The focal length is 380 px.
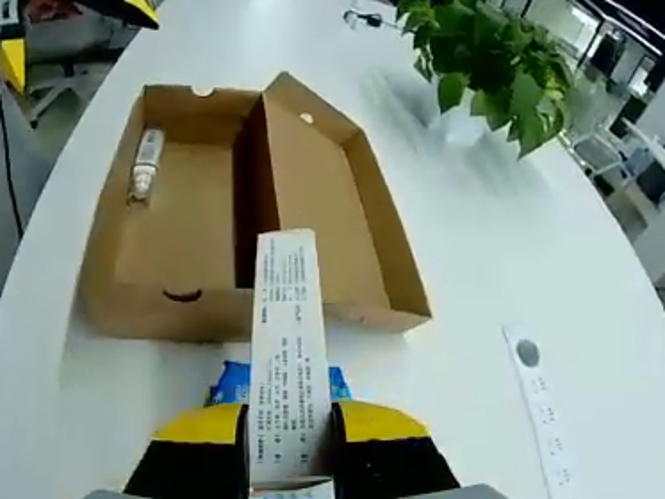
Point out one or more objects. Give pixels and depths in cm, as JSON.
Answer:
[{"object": "long white carton", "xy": [289, 344], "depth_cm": 13.2}, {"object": "small tube", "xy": [148, 161], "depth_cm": 38.7}, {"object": "white table", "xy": [40, 407], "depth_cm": 22.2}, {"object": "open shoe box", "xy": [236, 200], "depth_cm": 42.8}]

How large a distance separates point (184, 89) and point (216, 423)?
420 millimetres

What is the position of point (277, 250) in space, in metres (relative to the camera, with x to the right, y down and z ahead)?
(-0.024, 0.000, 0.165)

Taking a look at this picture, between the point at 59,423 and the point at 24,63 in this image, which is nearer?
the point at 24,63

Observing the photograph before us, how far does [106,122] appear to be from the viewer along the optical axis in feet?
1.489

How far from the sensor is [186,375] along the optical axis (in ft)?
0.954

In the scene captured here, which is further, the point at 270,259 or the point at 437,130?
the point at 437,130

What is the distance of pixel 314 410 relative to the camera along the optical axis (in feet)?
0.376

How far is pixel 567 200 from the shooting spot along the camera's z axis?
731 millimetres

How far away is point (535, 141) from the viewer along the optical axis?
21.92 inches

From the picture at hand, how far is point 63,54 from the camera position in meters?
1.198

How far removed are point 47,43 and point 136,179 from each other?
1582mm

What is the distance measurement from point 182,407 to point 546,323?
46.6cm

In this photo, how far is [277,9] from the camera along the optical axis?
0.993 m

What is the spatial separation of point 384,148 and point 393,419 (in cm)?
55.1

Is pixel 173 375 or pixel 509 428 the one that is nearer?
pixel 173 375

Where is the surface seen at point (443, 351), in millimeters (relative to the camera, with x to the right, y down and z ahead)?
(121, 111, 387)

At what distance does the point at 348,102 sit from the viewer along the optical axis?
0.676m
